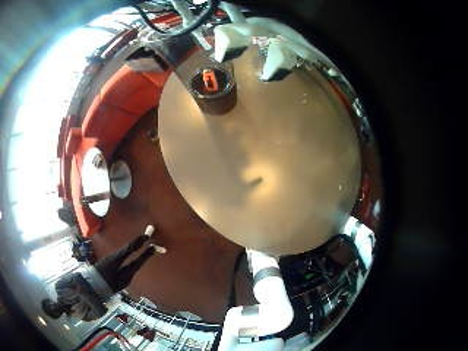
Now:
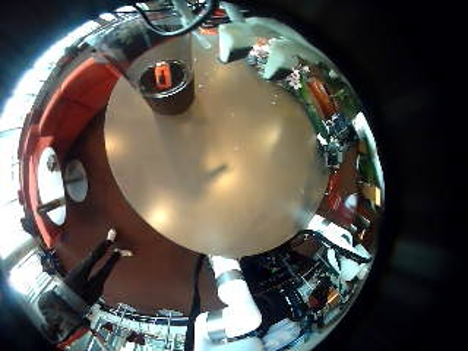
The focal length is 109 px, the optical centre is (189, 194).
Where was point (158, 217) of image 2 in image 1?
[205, 207]
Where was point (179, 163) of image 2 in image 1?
[226, 157]
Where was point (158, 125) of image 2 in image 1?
[208, 124]
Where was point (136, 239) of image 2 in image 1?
[172, 237]
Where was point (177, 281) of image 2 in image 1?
[205, 285]
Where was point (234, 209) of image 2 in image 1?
[277, 203]
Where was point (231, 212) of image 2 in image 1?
[274, 206]
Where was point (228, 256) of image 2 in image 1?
[268, 253]
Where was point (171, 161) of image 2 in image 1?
[220, 156]
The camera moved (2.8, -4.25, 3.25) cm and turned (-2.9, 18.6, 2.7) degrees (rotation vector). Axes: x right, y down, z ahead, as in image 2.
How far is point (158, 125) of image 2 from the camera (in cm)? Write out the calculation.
In image 1: (208, 124)
Lens distortion: too large to triangulate
Estimated depth ≈ 24.1 cm
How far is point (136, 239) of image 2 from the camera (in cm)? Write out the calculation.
In image 1: (172, 237)
Lens distortion: too large to triangulate
Estimated depth ≈ 123.8 cm
